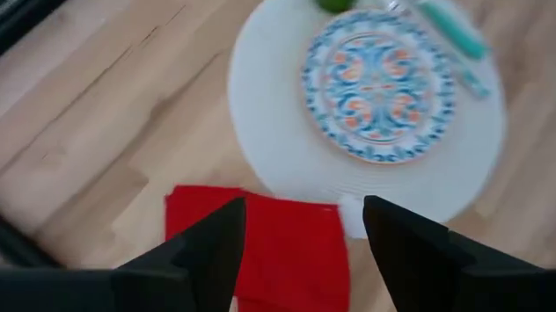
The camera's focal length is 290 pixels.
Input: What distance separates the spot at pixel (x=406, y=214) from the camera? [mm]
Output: The camera sees the spot at pixel (x=406, y=214) at a depth of 86 mm.
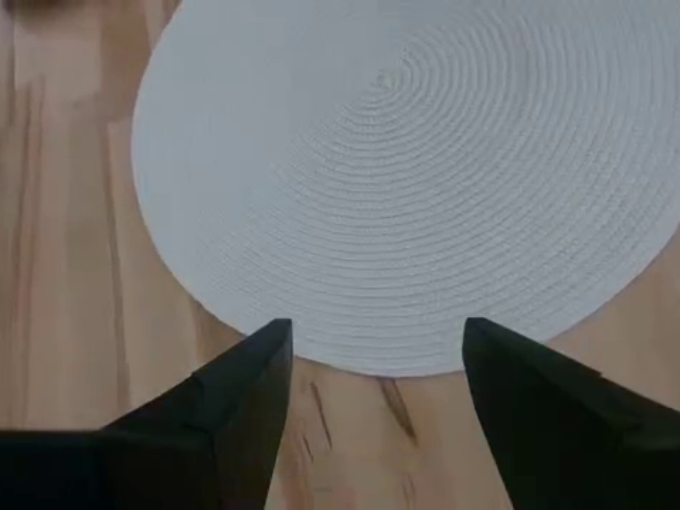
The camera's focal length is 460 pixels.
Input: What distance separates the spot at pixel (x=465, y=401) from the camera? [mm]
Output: The camera sees the spot at pixel (x=465, y=401) at a depth of 238 mm.
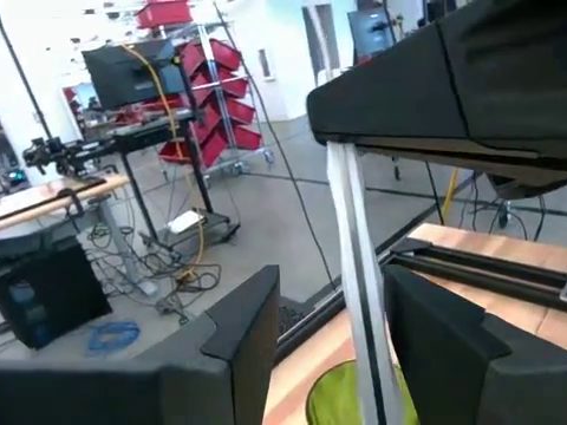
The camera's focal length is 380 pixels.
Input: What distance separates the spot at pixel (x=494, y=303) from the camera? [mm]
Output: The camera sees the spot at pixel (x=494, y=303) at a depth of 588 mm.
